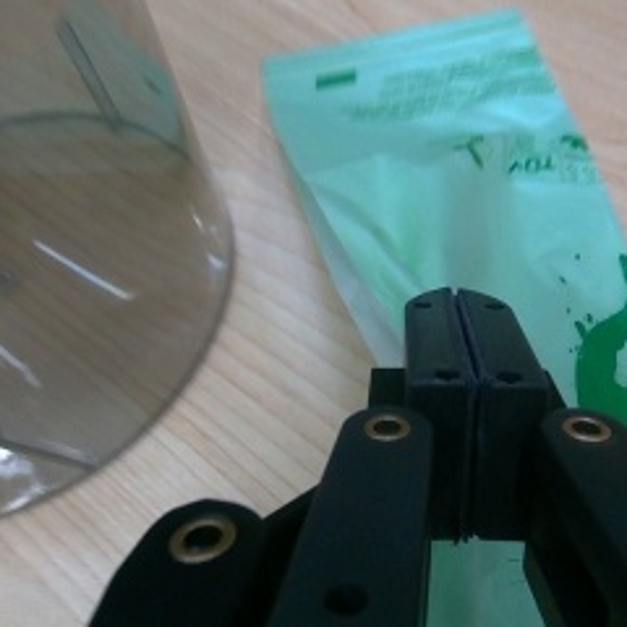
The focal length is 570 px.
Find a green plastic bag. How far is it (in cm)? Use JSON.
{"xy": [453, 189], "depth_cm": 18.2}
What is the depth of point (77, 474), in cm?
14.9
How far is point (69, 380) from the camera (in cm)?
16.0
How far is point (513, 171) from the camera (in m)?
0.185
